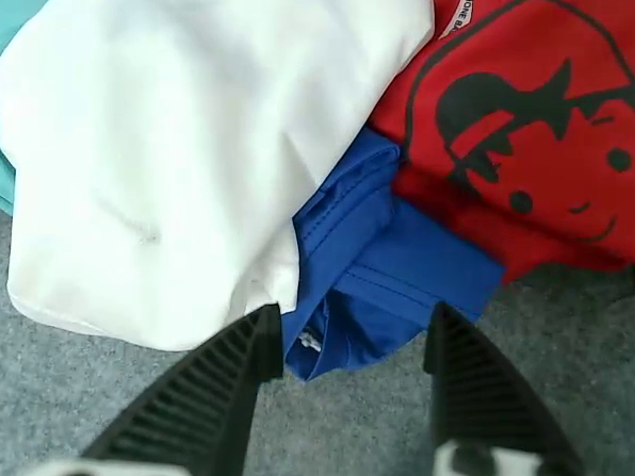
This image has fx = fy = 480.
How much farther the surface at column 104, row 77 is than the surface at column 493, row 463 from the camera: 122 millimetres.
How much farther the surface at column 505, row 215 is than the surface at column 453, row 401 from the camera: 137 millimetres.
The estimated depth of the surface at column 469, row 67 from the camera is 215 millimetres.
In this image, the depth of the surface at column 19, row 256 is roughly 199 millimetres.
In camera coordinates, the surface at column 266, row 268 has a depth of 214 millimetres.
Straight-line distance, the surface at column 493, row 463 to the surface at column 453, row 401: 17 millimetres.
